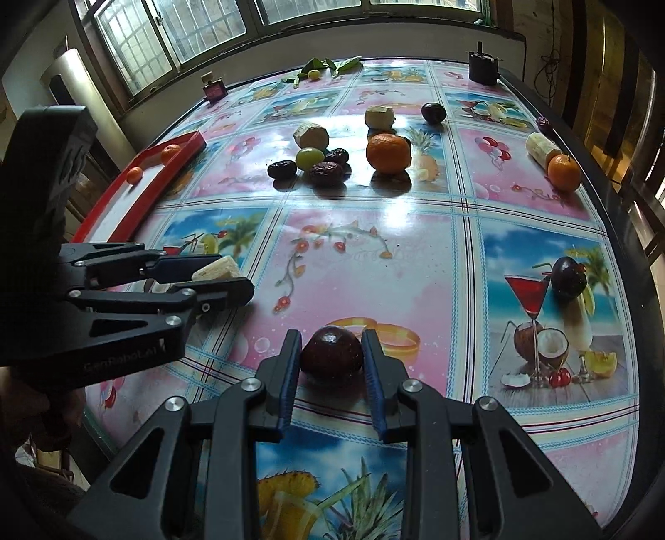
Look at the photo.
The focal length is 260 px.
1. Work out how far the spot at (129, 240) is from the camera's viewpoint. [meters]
0.249
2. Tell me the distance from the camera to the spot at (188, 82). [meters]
1.089
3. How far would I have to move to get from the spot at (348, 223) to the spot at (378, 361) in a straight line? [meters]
0.116
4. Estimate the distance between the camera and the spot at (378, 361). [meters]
0.091
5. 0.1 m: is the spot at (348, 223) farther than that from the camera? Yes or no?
yes
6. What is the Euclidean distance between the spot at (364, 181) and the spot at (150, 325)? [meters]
0.186
